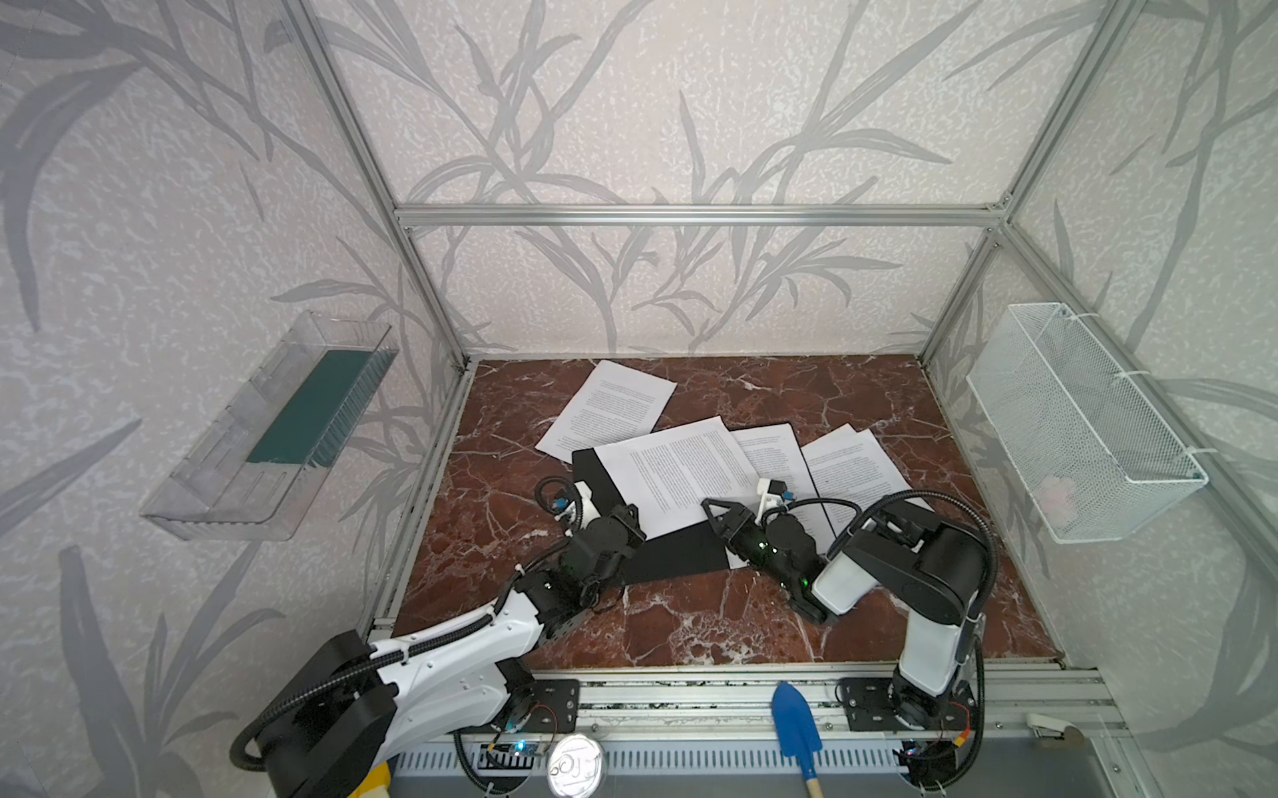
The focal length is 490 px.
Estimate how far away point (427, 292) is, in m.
1.075
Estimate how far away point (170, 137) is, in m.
0.555
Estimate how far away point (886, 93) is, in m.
0.826
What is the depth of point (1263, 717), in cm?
57.3
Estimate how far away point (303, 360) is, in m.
0.757
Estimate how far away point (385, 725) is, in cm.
42.9
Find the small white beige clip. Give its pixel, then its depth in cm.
(1040, 726), 72.2 cm
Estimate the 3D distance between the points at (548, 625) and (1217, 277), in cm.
94.3
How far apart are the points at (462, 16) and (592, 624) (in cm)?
98.1
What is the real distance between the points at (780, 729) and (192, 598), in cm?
79.4
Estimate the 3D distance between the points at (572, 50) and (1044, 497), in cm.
101.4
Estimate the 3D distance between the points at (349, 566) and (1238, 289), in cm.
135.7
